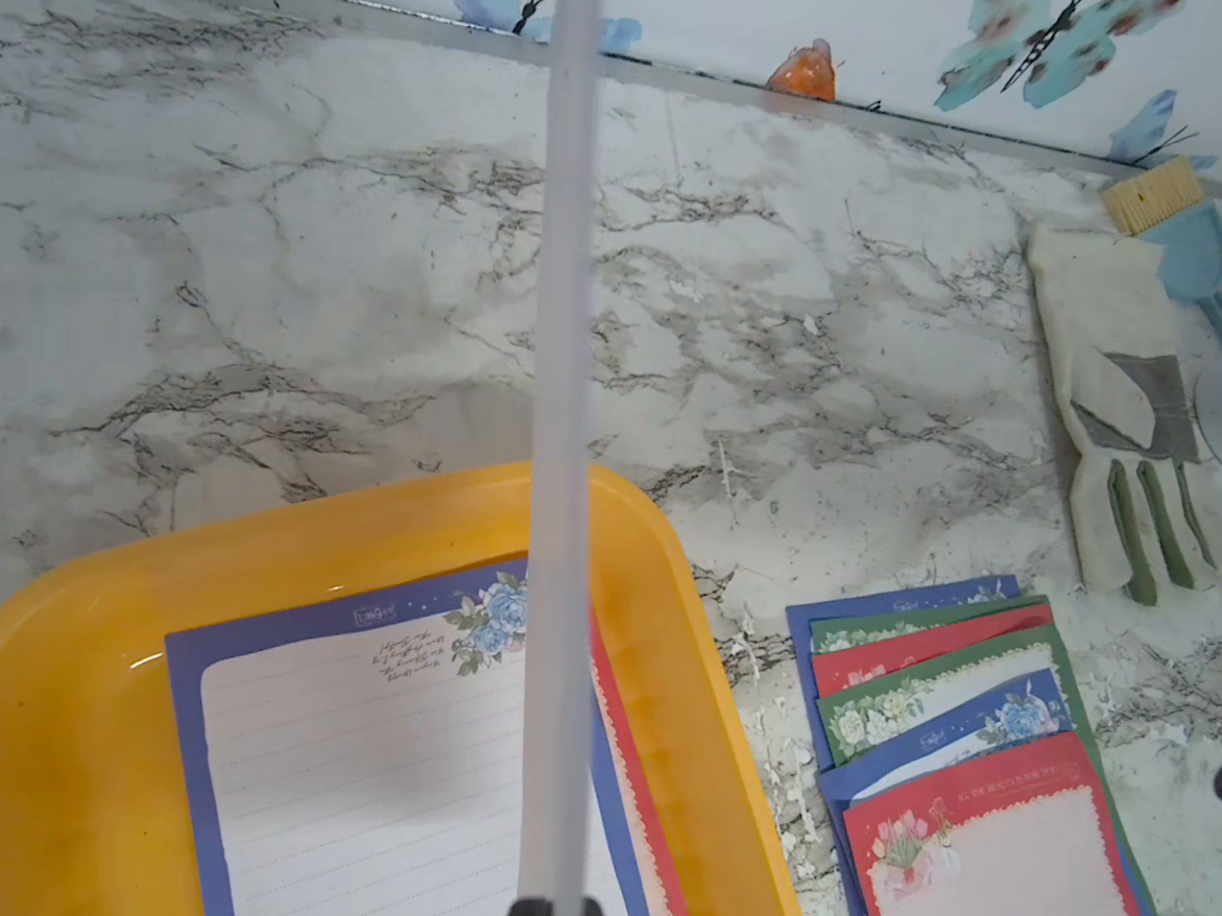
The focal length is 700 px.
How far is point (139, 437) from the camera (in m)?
0.298
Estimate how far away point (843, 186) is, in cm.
46.2
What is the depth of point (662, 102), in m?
0.430
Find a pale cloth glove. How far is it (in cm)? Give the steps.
Pixel: (1153, 536)
Opposite edges: (1098, 233), (1162, 583)
Size in the image = sqrt((1162 - 1098)^2 + (583 - 233)^2) = 356 px
Real size: about 24.4 cm
Distance from the camera = focal length * real size / size in the image = 700 * 24.4 / 356 = 48.0 cm
